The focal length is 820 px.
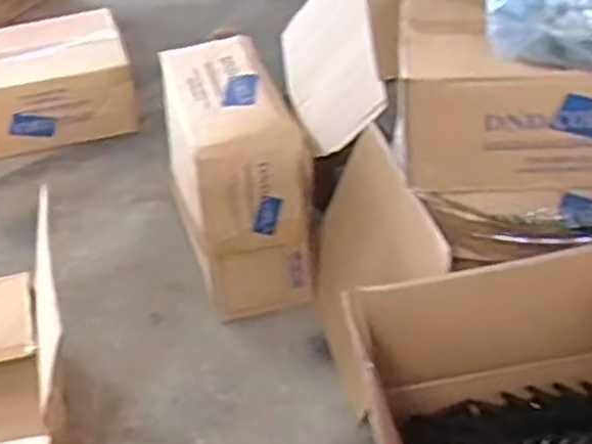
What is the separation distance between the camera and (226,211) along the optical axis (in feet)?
3.439

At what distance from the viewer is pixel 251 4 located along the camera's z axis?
217.5cm

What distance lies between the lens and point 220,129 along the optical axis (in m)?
1.014

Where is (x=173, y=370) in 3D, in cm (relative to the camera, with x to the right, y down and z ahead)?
(-16.5, 20.0, 109.3)

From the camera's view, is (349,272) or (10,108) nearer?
(349,272)

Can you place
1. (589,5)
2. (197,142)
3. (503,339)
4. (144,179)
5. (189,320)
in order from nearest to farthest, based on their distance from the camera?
(589,5)
(503,339)
(197,142)
(189,320)
(144,179)

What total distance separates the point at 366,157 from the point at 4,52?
0.910 metres

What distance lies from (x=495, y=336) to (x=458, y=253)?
0.146 meters

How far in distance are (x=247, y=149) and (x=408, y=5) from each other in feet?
0.921

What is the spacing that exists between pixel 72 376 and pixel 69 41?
790mm

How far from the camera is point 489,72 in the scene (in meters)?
0.890

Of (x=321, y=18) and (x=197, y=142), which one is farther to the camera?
(x=321, y=18)

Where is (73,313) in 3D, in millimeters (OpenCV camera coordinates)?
(-315, 129, 1147)

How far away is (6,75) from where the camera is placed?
152.7 cm

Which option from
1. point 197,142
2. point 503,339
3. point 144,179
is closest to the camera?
point 503,339

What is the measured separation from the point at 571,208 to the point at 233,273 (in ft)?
1.412

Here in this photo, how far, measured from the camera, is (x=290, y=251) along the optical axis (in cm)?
111.1

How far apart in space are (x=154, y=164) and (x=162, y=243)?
0.209 metres

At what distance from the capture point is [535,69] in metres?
0.854

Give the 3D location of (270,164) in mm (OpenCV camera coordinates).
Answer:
(-32, -73, 1034)

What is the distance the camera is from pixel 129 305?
117.4cm

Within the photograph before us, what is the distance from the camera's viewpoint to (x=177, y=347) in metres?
1.129

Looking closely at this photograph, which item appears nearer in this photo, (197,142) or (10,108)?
(197,142)
